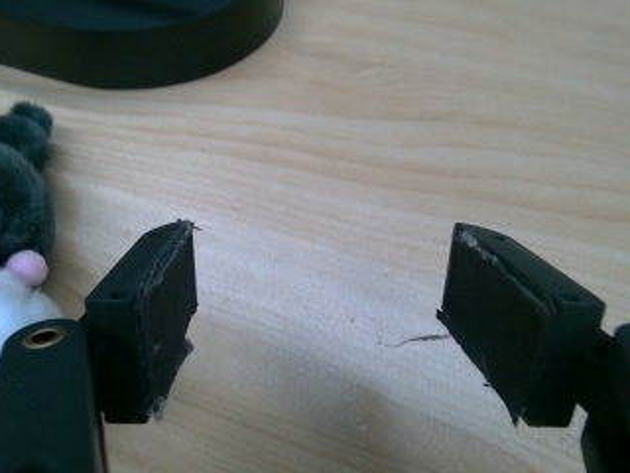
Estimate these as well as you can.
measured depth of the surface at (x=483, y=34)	23.4 centimeters.
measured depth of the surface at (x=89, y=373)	5.8 centimeters.
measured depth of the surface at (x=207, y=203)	16.0 centimeters.
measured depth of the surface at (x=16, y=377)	5.5 centimeters.
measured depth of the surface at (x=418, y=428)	12.4 centimeters.
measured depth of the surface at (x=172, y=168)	16.7 centimeters.
